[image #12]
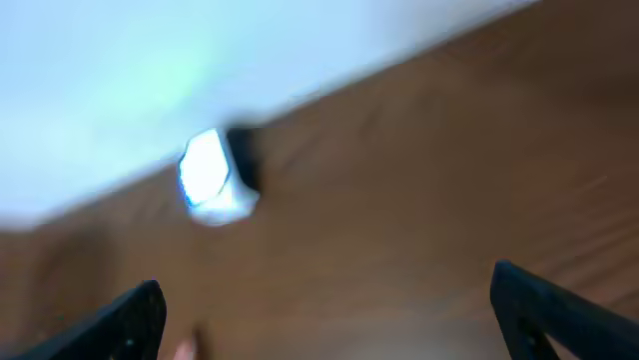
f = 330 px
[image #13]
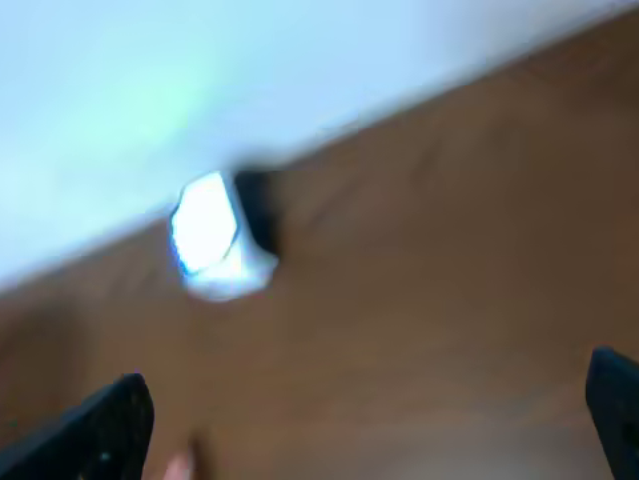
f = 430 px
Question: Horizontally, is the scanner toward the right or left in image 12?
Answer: Left.

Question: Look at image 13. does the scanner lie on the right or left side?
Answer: Left.

